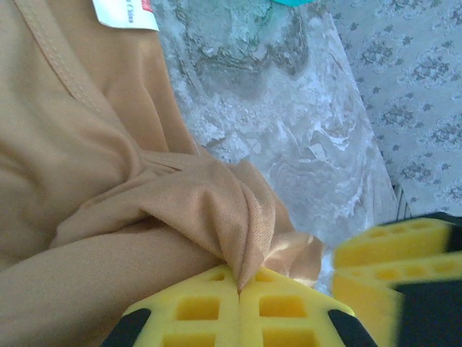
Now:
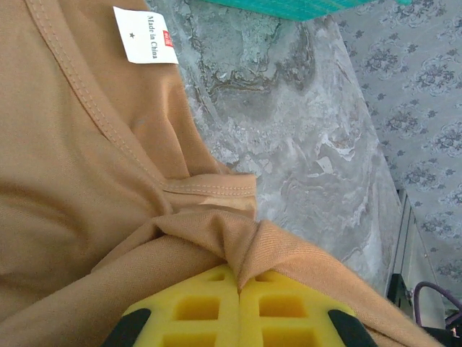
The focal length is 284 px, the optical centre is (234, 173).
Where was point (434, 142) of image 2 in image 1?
[430, 136]
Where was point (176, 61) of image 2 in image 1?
[156, 29]
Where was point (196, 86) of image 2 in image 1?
[180, 57]
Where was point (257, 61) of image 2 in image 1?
[246, 40]
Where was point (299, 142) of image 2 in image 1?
[291, 126]
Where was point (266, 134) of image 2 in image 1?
[254, 114]
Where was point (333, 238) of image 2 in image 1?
[326, 226]
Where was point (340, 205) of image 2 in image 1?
[333, 194]
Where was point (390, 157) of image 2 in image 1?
[385, 152]
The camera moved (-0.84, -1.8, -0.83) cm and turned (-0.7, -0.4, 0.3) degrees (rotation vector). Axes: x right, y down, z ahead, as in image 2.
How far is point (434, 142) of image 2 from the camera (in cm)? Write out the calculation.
Same point in image 1: (430, 136)
Lens distortion: small
Without the rotation = (430, 136) rotated by (0.7, 0.4, -0.3) degrees = (433, 131)
Disparity in y = 131 - 142 = -11 px
Pixels from centre = 131 - 173 = -42 px
Depth = (focal length * move down - pixels from centre * move ahead) / disparity = (284 * (-1.8) - (-42) * (-0.83)) / (-11) = (-511.2 - 34.86) / (-11) = -546.06 / (-11) = 49.6 cm
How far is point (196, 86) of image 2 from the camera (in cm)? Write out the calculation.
Same point in image 1: (180, 57)
Lens distortion: small
Without the rotation = (180, 57) rotated by (0.7, 0.4, -0.3) degrees = (181, 53)
Disparity in y = 53 - 86 = -33 px
Pixels from centre = 53 - 173 = -120 px
Depth = (focal length * move down - pixels from centre * move ahead) / disparity = (284 * (-1.8) - (-120) * (-0.83)) / (-33) = (-511.2 - 99.6) / (-33) = -610.8 / (-33) = 18.5 cm
